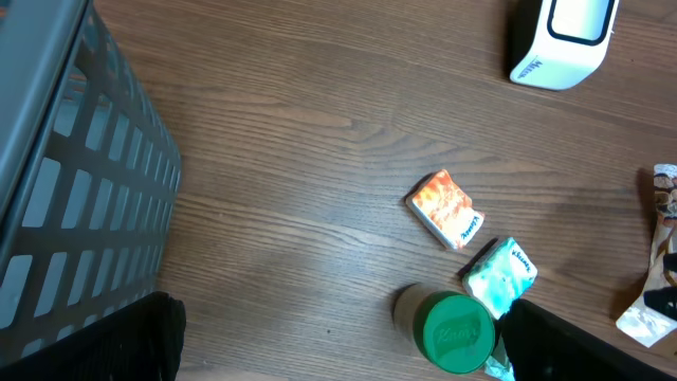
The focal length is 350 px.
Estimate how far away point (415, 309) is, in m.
0.318
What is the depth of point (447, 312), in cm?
29.3
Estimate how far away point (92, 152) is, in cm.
15.7
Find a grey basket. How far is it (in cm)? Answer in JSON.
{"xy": [90, 159], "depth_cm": 15.6}
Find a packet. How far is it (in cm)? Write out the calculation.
Location: (440, 204)
Edges: (423, 184), (471, 239)
Apparent size = √((471 - 423)² + (239 - 184)²) = 73 px
True size ≈ 7.8 cm
Depth = focal length × true size / apparent size = 350 × 7.8 / 73 = 37.4 cm
